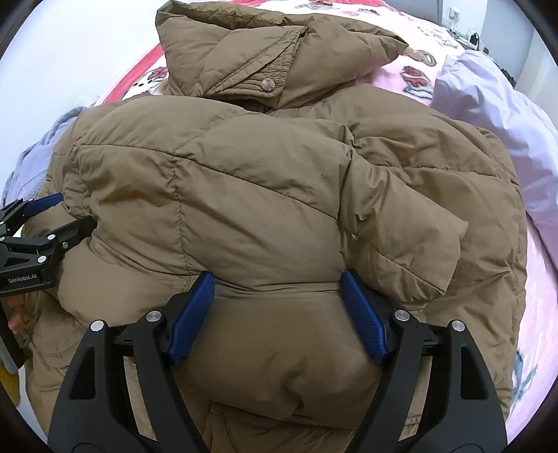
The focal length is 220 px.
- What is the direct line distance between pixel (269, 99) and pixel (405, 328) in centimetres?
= 22.0
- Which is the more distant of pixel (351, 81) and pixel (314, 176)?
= pixel (351, 81)
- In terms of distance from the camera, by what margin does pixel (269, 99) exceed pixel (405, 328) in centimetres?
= 13.3
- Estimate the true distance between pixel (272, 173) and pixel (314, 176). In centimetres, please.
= 2.1
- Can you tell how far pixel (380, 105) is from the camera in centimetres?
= 16.8
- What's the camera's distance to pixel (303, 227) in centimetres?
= 10.7
